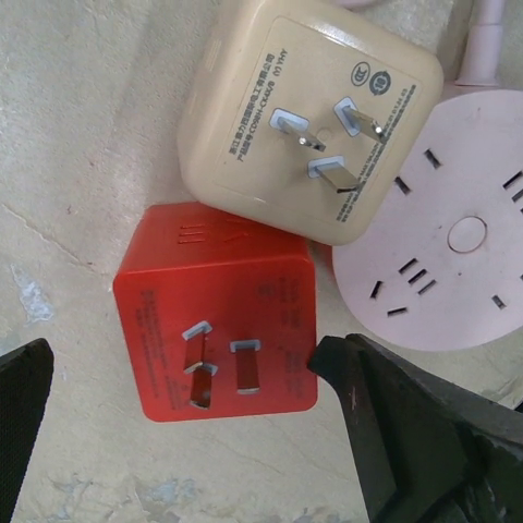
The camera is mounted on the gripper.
If the arm drove the camera straight at either of the round pink socket hub near (470,253) or the beige cube adapter near (315,92) at the same speed, which would leave more time to stop before impact? the round pink socket hub
Which side of the round pink socket hub near (470,253), left or right from the camera's view, is nearer to the beige cube adapter near (315,92) for a hand to reach in? left
If a vertical line is drawn on the image halfway between the beige cube adapter near (315,92) and the round pink socket hub near (470,253), is the beige cube adapter near (315,92) to its right or left? left
